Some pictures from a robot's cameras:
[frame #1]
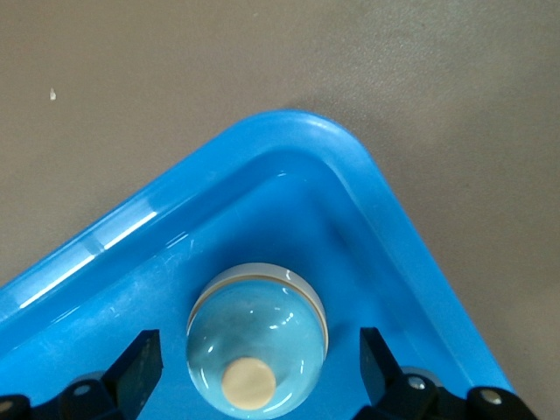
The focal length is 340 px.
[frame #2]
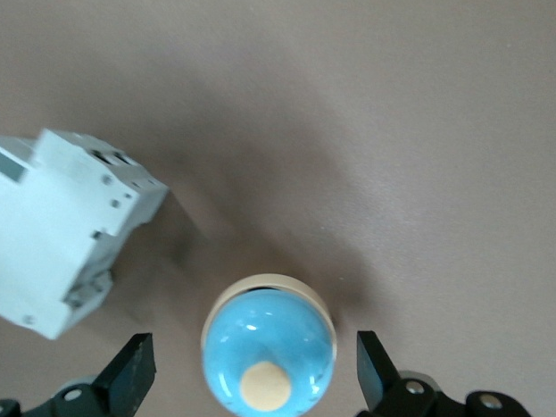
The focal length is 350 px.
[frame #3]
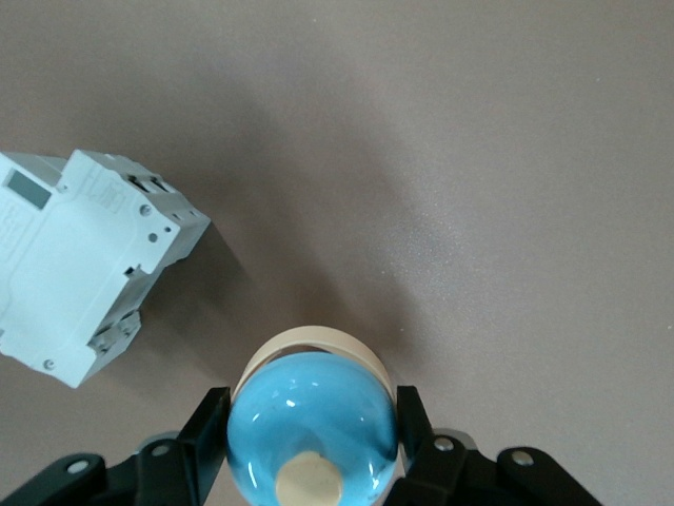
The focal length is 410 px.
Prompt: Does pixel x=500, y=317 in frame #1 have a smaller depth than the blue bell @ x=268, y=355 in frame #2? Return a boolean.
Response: False

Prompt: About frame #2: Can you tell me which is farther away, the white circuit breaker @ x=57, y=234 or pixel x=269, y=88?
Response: Pixel x=269, y=88

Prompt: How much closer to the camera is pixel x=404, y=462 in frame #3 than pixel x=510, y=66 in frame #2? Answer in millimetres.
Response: 24mm

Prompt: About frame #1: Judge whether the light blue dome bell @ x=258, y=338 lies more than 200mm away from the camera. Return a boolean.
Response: False

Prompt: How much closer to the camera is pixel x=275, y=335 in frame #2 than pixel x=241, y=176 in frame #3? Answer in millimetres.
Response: 30mm

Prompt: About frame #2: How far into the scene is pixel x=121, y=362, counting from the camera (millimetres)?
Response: 122mm

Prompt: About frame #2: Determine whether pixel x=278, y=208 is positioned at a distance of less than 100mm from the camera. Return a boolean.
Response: False

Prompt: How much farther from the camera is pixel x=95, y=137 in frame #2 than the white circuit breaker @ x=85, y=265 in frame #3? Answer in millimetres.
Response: 24mm

